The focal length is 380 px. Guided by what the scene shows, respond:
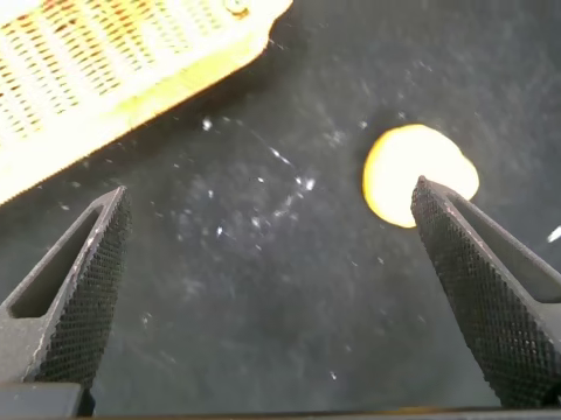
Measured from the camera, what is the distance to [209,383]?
0.266 metres

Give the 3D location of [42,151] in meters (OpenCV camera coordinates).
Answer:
(-0.133, -0.033, 0.198)

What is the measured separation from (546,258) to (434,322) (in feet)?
0.406

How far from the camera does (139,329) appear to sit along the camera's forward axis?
0.255 meters

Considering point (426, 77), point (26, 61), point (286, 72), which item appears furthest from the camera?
point (426, 77)

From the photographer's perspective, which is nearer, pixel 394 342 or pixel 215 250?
pixel 215 250

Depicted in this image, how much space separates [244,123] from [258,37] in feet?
0.199

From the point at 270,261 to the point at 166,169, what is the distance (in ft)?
0.338

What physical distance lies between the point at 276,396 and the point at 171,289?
11.1 centimetres

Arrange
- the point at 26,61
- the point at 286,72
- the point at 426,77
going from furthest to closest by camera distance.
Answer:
the point at 426,77, the point at 286,72, the point at 26,61

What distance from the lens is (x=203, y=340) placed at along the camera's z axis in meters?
0.267

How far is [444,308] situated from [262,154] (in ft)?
0.641

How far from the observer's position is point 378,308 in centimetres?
30.7

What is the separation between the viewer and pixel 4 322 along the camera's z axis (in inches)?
2.69

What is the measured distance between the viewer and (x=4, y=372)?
0.197 ft

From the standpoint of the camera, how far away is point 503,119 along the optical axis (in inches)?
13.88

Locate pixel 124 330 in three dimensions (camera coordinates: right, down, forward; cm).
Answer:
(-10.9, 8.4, 25.3)

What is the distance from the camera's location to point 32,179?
0.753 ft

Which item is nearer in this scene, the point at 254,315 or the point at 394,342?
the point at 254,315

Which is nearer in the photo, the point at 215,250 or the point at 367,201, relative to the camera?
the point at 215,250

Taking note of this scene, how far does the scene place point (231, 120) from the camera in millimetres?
284

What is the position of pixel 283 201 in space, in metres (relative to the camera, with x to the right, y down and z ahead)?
(0.001, -0.007, 0.291)
